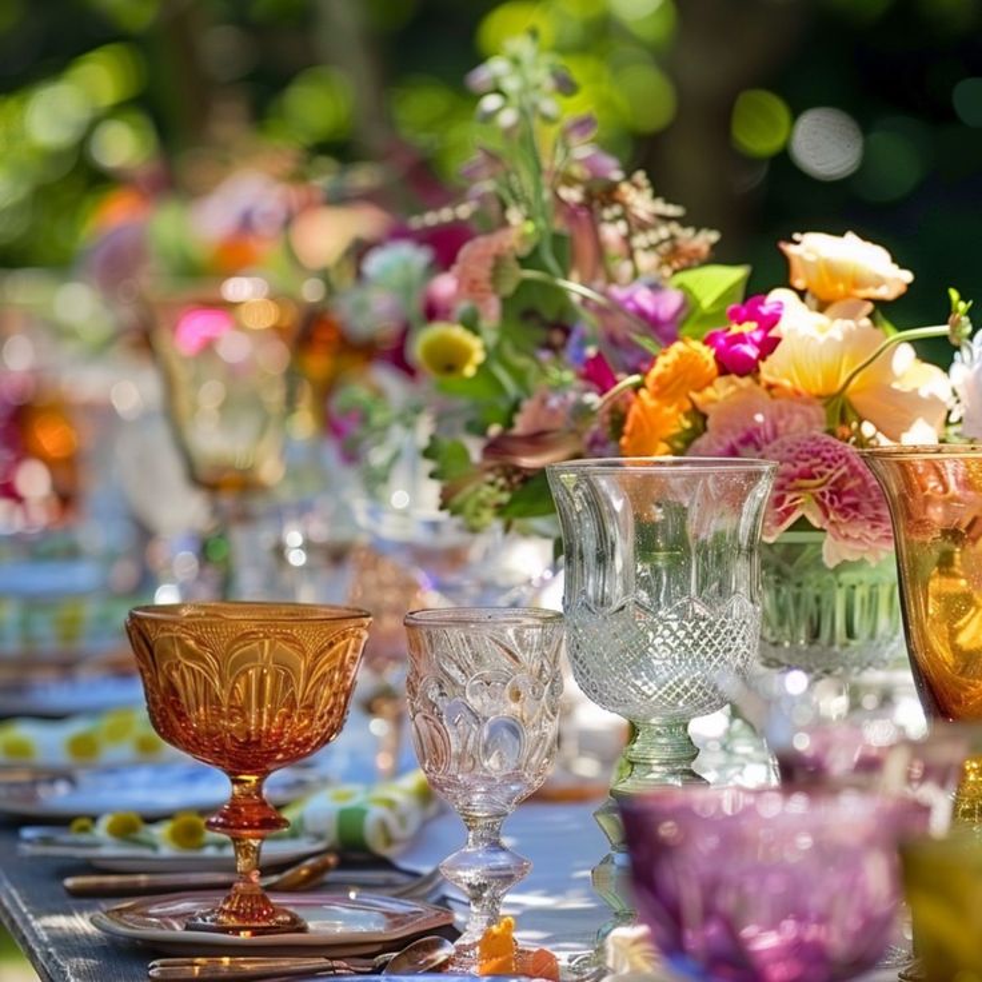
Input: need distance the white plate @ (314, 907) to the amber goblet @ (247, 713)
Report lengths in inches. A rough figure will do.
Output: approx. 5 in
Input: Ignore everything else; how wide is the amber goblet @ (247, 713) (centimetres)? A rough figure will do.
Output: approx. 8 cm
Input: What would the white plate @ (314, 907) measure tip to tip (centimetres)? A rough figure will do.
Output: approx. 15 cm
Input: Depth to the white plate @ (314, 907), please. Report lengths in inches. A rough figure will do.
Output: approx. 53 in
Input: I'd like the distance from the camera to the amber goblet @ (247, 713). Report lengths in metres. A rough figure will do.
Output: approx. 1.27 m
